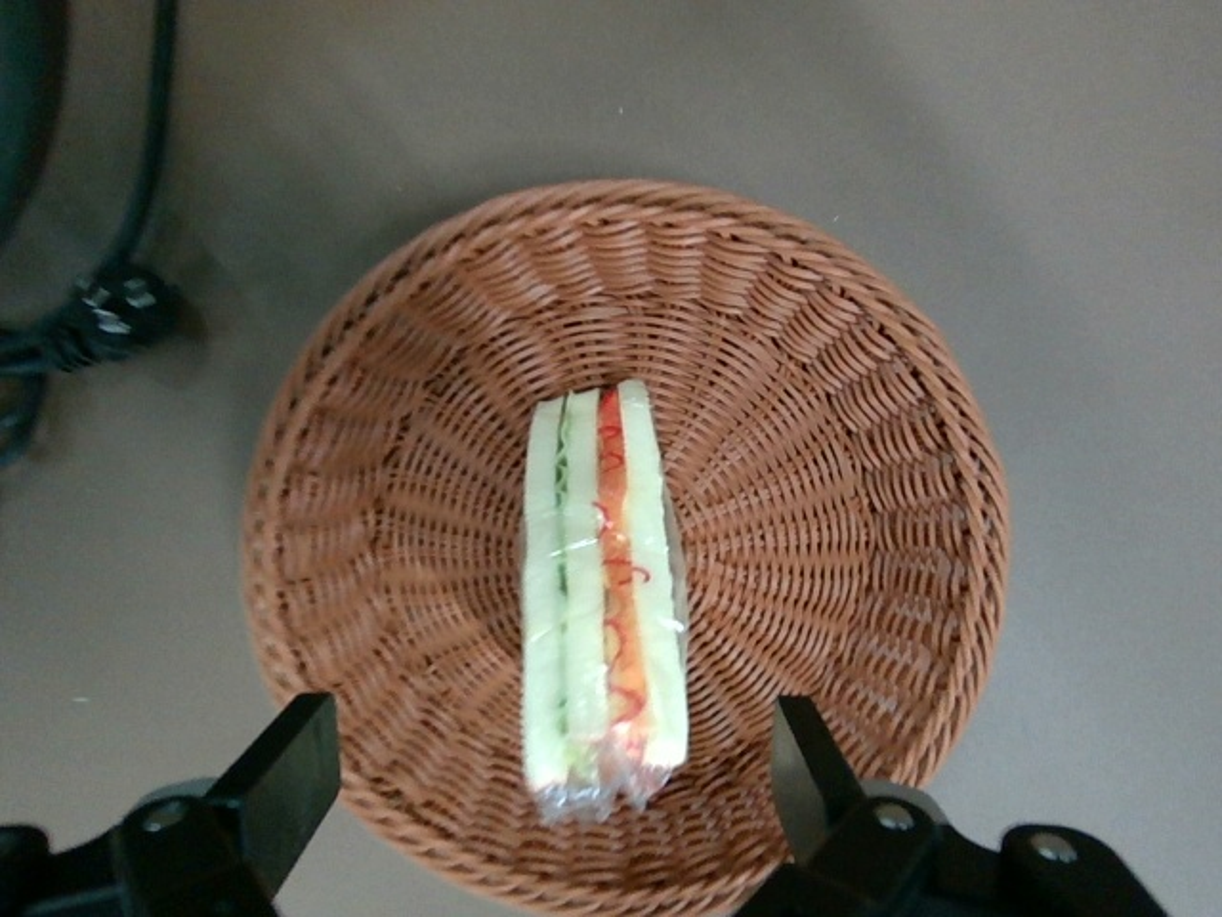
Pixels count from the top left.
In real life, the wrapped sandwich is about 0.153 m long.
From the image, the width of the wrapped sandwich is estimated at 0.053 m.
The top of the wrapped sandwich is 0.131 m above the work surface.
